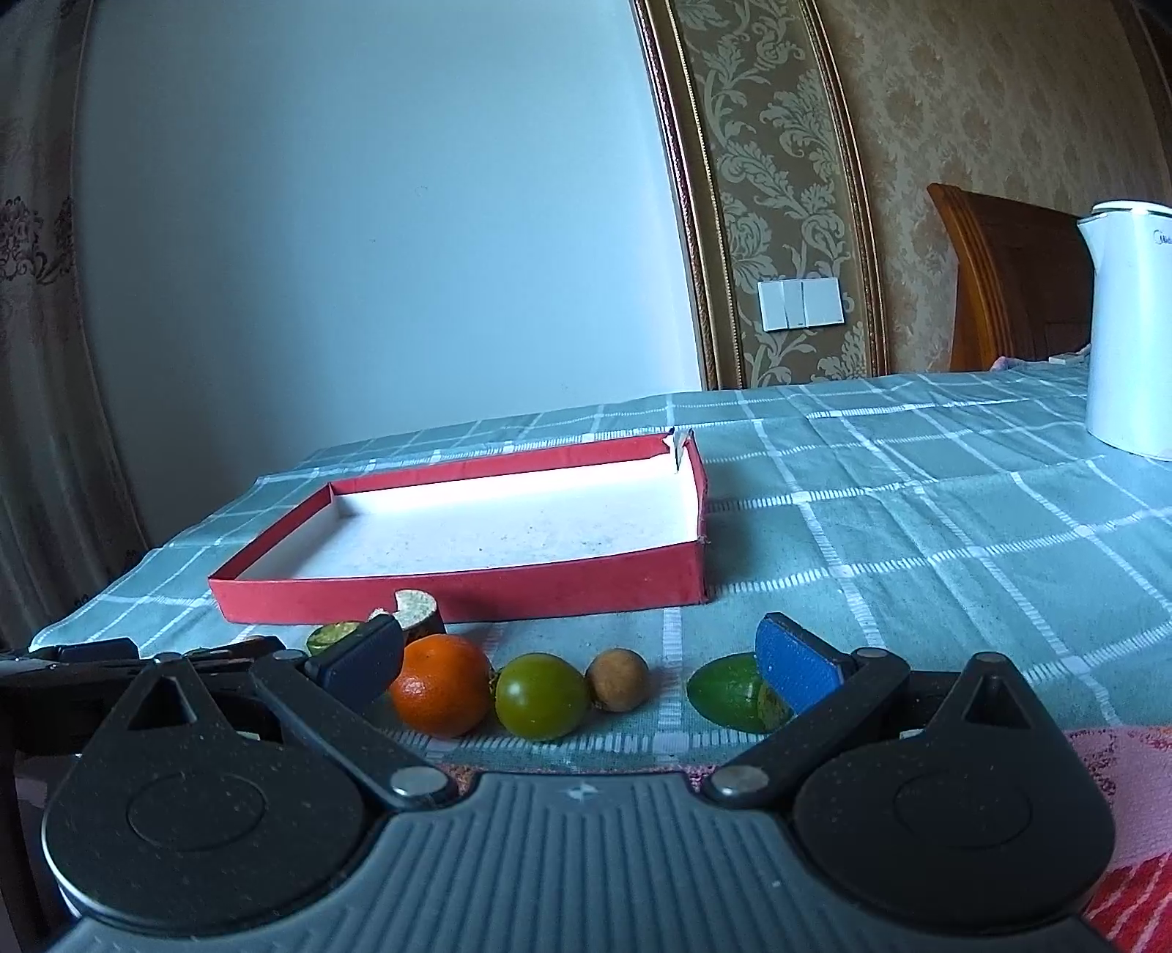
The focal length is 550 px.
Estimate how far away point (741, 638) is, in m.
0.236
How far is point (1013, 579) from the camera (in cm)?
21.9
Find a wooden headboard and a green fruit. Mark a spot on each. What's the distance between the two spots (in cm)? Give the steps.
Wooden headboard: pixel (1027, 273), depth ≈ 88.5 cm
Green fruit: pixel (543, 696), depth ≈ 18.6 cm
Gap across the image ≈ 120.7 cm
Depth gap = 88.5 - 18.6 = 69.9 cm
Straight-line distance = √(gap across the image² + depth gap²) = √(120.7² + 69.9²) = 139.5 cm
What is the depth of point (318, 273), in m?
0.872
